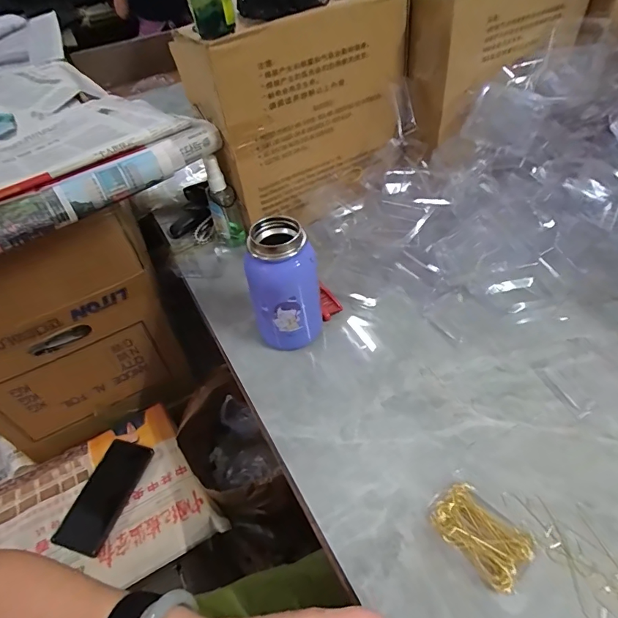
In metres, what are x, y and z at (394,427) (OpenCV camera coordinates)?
(0.084, 0.116, 0.414)

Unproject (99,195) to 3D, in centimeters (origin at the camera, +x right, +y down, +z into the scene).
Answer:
(-23.8, -13.0, 48.1)

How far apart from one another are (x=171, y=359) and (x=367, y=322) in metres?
0.440

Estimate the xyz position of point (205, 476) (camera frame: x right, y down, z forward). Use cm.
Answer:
(-19.9, 32.1, 81.0)

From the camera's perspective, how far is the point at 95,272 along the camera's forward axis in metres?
0.614

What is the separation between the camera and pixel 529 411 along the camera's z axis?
0.411 m

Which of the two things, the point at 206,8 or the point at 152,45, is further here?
the point at 152,45

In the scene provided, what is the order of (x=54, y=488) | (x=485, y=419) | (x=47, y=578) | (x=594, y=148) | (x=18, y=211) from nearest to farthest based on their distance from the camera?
1. (x=47, y=578)
2. (x=485, y=419)
3. (x=18, y=211)
4. (x=594, y=148)
5. (x=54, y=488)

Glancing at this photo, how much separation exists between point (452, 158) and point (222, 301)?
40.7cm

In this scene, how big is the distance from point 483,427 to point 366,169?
42.8 cm

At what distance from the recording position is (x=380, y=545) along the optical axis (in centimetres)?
34.0

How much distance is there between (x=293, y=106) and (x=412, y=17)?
205 mm

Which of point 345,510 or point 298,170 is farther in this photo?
point 298,170

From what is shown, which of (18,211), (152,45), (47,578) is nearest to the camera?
(47,578)

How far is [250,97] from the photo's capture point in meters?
0.516

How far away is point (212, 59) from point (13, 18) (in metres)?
1.523

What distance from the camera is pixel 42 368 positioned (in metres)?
0.669

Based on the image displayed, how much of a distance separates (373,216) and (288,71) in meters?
0.214

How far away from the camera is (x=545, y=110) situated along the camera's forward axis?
554 mm

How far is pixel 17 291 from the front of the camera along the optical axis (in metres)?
0.583

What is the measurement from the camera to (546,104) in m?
0.554

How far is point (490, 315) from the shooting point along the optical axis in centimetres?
49.7

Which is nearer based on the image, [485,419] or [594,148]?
[485,419]
